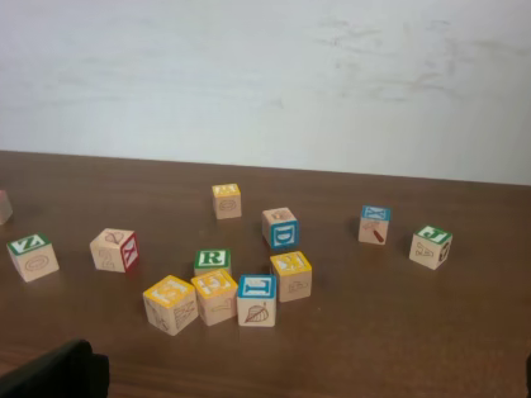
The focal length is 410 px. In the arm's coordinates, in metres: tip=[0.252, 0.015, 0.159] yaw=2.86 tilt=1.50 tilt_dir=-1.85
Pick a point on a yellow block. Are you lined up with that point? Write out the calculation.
Yellow block: at (292, 264)
Going straight down, the gripper lands: below the image
Error right in the image ≈ -0.006 m
Error up in the image ≈ 0.236 m
Image right, in the arm's axes = (cos(yaw), sin(yaw)) = (cos(2.86), sin(2.86)) = (-0.961, 0.278)
Image up, in the arm's axes = (-sin(yaw), cos(yaw)) = (-0.278, -0.961)
Move = error right · image right + error up · image up = -0.006 · (-0.961, 0.278) + 0.236 · (-0.278, -0.961) = (-0.060, -0.228) m
Goal = tip + move = (0.252, 0.015) + (-0.060, -0.228) = (0.192, -0.213) m
Length of the move = √((-0.060)² + (-0.228)²) = 0.236 m
Lined up (within 0.02 m)? 0.236 ≥ 0.02, so no
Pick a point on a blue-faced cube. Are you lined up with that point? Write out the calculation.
Blue-faced cube: at (257, 285)
Going straight down, the gripper lands: below the image
Error right in the image ≈ -0.033 m
Error up in the image ≈ 0.203 m
Image right, in the arm's axes = (cos(yaw), sin(yaw)) = (cos(2.86), sin(2.86)) = (-0.961, 0.278)
Image up, in the arm's axes = (-sin(yaw), cos(yaw)) = (-0.278, -0.961)
Move = error right · image right + error up · image up = -0.033 · (-0.961, 0.278) + 0.203 · (-0.278, -0.961) = (-0.025, -0.204) m
Goal = tip + move = (0.252, 0.015) + (-0.025, -0.204) = (0.227, -0.189) m
Length of the move = √((-0.025)² + (-0.204)²) = 0.206 m
Lined up (within 0.02 m)? 0.206 ≥ 0.02, so no
